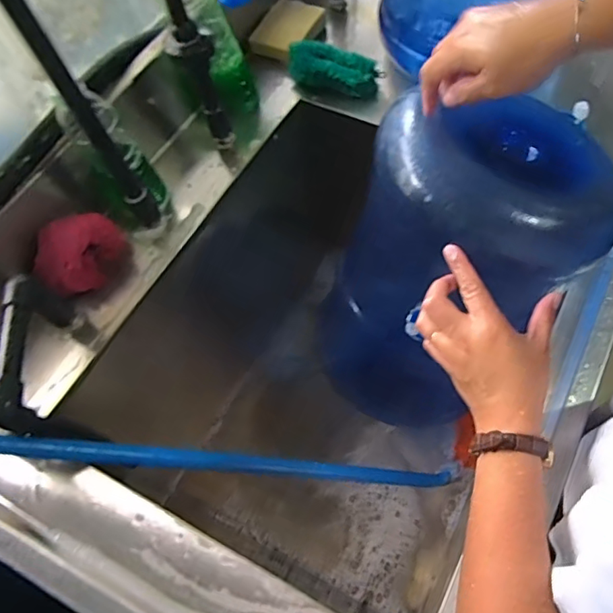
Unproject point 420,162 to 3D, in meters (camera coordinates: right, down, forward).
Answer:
(0.099, -0.121, 0.442)

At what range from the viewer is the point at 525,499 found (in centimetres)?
35.7

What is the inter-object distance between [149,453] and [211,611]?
0.562 feet

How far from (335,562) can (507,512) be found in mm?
465

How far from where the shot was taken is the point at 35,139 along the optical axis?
1.923ft

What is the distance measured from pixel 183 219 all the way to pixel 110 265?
0.323ft

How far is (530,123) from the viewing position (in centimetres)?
51.3

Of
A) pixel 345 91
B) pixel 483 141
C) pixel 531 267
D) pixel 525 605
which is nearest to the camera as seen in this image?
pixel 525 605

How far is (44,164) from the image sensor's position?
0.600m

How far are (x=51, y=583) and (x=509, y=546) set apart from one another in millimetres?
391

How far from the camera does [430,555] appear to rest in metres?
0.742

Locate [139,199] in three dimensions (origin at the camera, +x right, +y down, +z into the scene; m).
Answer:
(-0.178, -0.117, 0.625)

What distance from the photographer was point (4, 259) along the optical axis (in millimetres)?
624

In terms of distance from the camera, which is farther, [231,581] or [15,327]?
[15,327]

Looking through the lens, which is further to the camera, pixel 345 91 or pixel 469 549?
pixel 345 91

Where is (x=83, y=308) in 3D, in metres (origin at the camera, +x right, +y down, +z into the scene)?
(-0.250, 0.004, 0.660)

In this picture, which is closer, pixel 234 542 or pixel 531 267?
pixel 531 267

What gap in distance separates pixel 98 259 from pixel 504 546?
51.2 centimetres

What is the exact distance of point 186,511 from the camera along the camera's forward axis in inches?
31.85

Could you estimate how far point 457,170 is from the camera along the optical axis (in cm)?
42.9

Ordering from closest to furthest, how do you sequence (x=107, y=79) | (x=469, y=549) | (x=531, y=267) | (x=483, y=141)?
(x=469, y=549)
(x=531, y=267)
(x=483, y=141)
(x=107, y=79)

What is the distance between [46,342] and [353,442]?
0.448 meters

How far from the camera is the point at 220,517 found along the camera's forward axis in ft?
2.636
